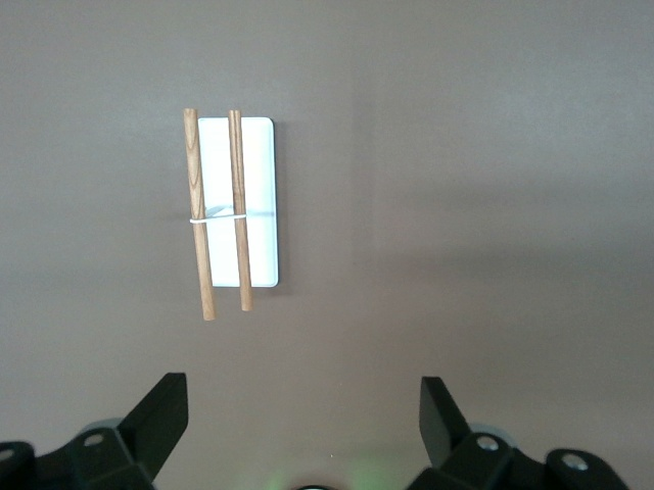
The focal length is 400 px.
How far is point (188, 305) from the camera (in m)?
0.604
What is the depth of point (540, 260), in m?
0.568
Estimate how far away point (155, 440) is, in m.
0.124
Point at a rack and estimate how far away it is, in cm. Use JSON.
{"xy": [238, 204], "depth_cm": 46.2}
